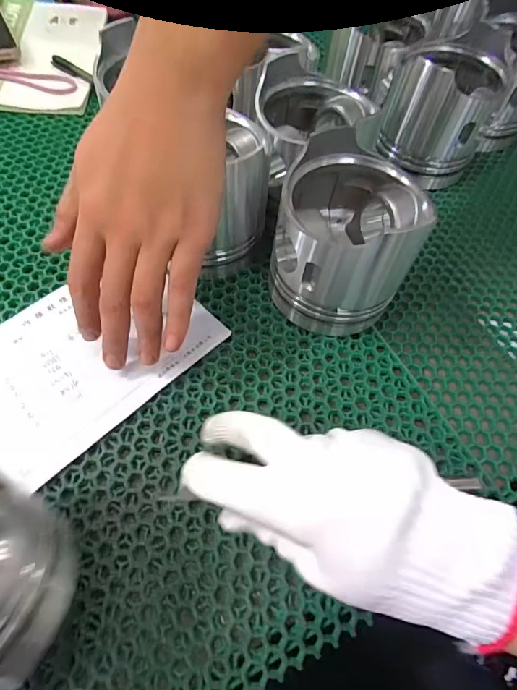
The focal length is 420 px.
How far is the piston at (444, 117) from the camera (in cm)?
41.7
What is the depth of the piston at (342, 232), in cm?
31.9
